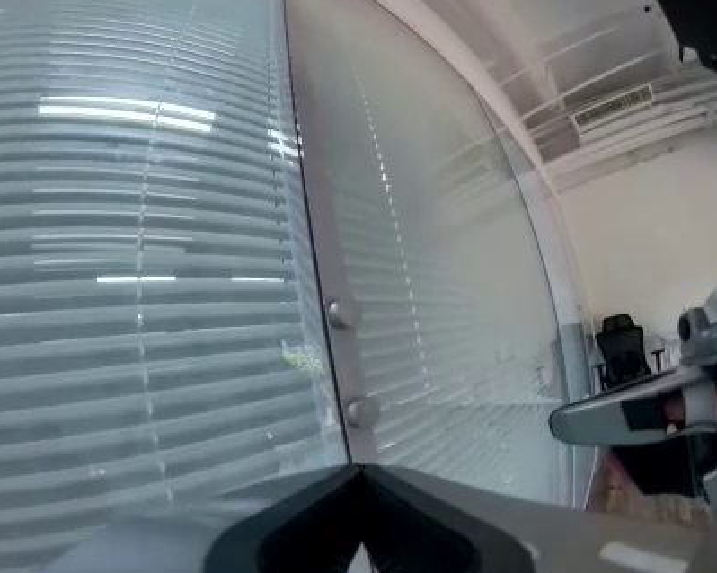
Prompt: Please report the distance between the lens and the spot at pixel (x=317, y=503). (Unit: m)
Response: 0.066 metres.

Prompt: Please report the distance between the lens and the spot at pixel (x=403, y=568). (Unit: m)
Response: 0.057 metres.

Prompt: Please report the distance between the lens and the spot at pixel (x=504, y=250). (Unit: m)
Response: 0.536 metres.

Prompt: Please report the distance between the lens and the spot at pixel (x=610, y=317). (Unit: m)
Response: 1.672 metres.

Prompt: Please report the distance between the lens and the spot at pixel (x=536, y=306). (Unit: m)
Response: 0.614 metres.

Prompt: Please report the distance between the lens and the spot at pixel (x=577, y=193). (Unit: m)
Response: 1.981 metres.

